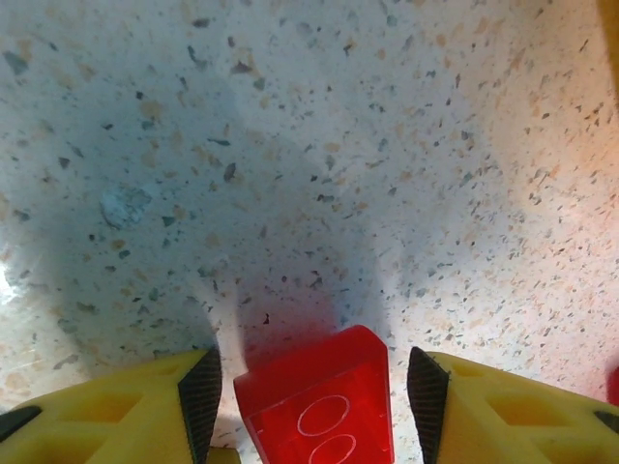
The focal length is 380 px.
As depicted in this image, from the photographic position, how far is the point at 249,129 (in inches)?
2.75

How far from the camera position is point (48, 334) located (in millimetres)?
73

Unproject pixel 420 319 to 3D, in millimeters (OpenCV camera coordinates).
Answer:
(35, 28, 118)

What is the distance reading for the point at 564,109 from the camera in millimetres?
100

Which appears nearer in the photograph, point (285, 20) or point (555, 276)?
point (285, 20)

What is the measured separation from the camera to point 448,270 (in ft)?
0.37

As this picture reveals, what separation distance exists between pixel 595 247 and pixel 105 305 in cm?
16.3

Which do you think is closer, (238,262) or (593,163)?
(238,262)

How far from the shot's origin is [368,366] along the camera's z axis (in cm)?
9.1

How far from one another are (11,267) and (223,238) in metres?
0.04

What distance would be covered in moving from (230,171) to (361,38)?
1.38 inches

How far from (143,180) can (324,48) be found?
4.0 centimetres

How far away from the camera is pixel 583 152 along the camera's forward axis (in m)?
0.11

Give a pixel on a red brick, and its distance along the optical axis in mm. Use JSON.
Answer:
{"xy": [319, 411], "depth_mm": 88}

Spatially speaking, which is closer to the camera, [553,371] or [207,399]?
[207,399]

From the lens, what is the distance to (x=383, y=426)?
0.10 m

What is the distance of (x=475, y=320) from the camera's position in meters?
0.13

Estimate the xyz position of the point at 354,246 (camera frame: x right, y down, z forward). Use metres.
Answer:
(0.011, 0.004, 0.093)
